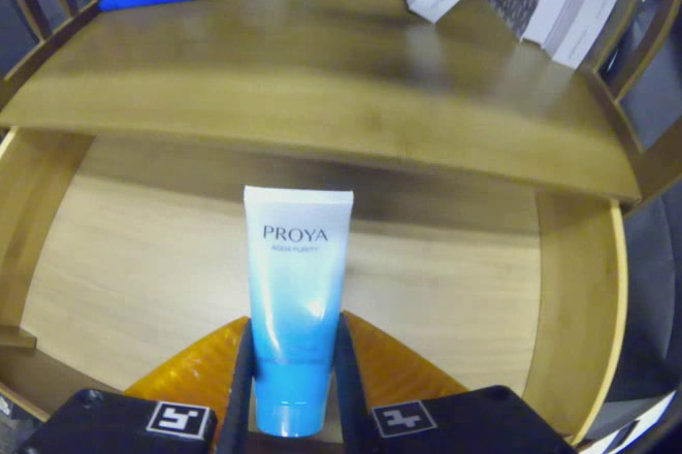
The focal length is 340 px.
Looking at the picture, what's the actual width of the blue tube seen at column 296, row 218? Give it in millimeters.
approximately 35 millimeters

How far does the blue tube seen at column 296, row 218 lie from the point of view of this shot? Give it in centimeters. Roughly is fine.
approximately 12 centimeters

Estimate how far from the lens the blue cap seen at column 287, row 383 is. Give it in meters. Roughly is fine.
approximately 0.11 meters

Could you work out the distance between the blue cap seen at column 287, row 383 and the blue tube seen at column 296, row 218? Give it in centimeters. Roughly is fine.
approximately 7 centimeters

